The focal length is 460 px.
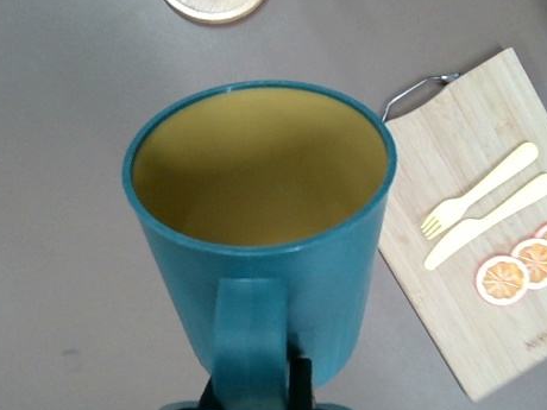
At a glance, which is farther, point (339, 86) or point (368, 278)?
point (339, 86)

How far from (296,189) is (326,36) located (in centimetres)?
38.6

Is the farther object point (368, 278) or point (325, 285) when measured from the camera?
point (368, 278)

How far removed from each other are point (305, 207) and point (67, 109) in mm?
419

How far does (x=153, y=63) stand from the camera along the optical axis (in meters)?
0.516

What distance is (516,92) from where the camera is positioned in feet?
1.660

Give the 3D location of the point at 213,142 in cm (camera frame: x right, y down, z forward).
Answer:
(-2.2, -2.3, 17.0)

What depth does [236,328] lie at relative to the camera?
106 mm

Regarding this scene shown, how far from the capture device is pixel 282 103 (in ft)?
0.540

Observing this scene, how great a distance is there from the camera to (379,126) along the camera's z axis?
0.141 m

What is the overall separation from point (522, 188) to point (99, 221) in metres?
0.473

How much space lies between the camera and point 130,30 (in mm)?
514

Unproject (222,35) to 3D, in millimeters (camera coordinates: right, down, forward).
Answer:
(-55, -186, 517)

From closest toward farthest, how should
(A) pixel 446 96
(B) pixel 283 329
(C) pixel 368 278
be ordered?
(B) pixel 283 329 < (C) pixel 368 278 < (A) pixel 446 96

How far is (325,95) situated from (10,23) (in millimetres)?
490

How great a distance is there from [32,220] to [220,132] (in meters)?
0.428

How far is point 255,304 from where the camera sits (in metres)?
0.109

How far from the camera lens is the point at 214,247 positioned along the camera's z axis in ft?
0.366

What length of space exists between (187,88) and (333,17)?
0.180 m

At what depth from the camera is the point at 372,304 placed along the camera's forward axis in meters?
0.525

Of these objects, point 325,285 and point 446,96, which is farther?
point 446,96

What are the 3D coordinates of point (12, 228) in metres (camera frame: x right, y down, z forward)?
(-0.287, 0.027, 0.516)

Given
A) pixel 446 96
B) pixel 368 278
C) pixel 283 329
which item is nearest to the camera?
pixel 283 329
